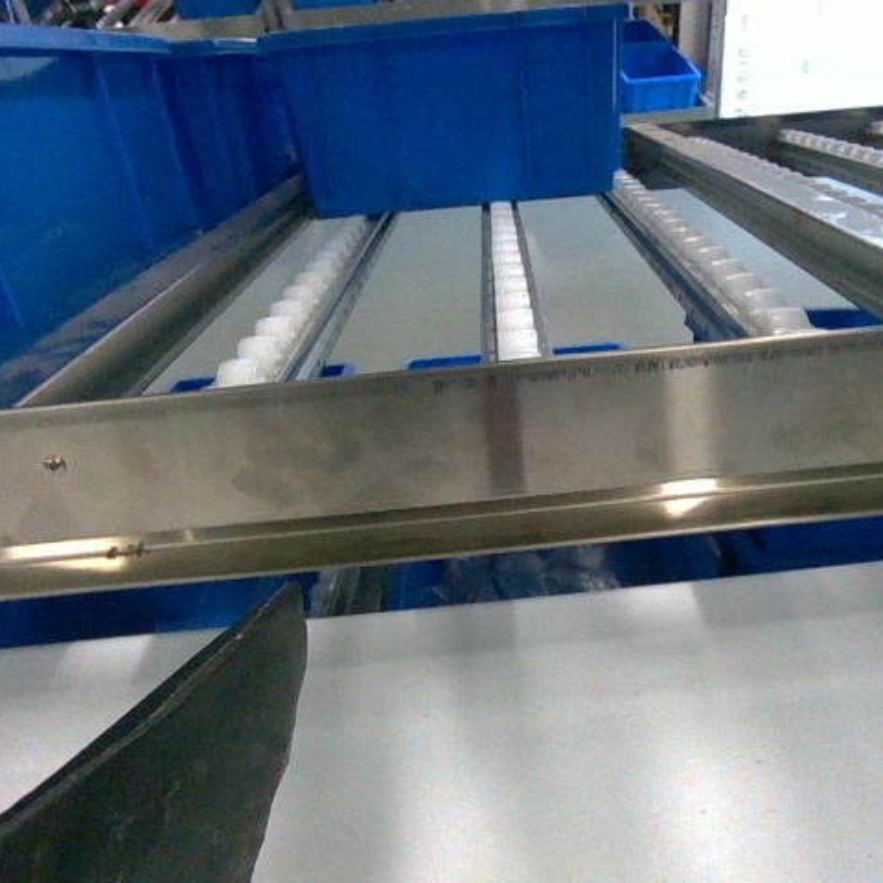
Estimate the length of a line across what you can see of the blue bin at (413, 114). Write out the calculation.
Actual size ≈ 31.6 cm
Edges: (293, 125), (615, 97)
Size in the image = sqrt((615 - 293)^2 + (125 - 97)^2) = 323 px
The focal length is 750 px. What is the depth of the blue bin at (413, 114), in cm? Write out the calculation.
Depth = focal length * actual size / size in the image = 750 * 31.6 / 323 = 73.4 cm
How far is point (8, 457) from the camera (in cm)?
30.5
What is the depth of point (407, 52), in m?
0.693
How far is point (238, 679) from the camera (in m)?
0.081
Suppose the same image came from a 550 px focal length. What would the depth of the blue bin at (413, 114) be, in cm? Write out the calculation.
Depth = focal length * actual size / size in the image = 550 * 31.6 / 323 = 53.8 cm
